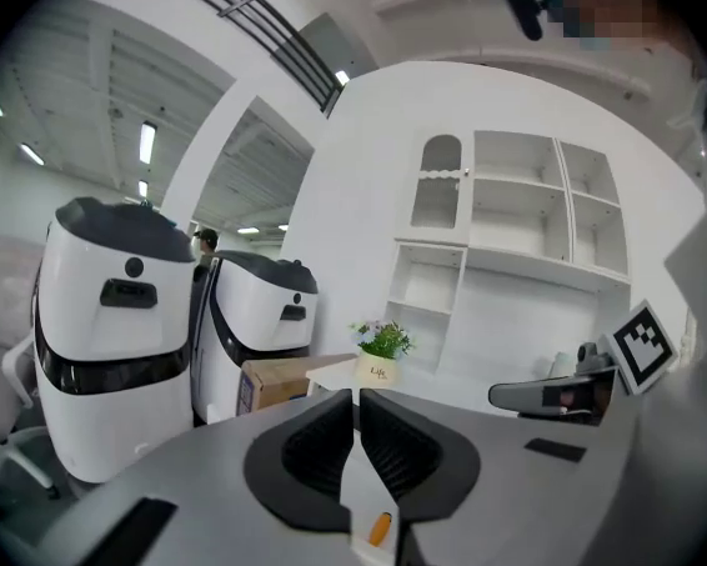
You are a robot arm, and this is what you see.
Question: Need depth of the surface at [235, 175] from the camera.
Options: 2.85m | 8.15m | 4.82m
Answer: 2.85m

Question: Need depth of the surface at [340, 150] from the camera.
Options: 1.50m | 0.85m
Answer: 1.50m

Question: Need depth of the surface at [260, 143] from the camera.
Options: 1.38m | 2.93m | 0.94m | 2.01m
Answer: 2.01m

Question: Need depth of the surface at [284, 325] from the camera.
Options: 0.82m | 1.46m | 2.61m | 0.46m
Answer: 0.82m

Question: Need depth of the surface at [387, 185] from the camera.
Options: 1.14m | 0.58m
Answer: 1.14m

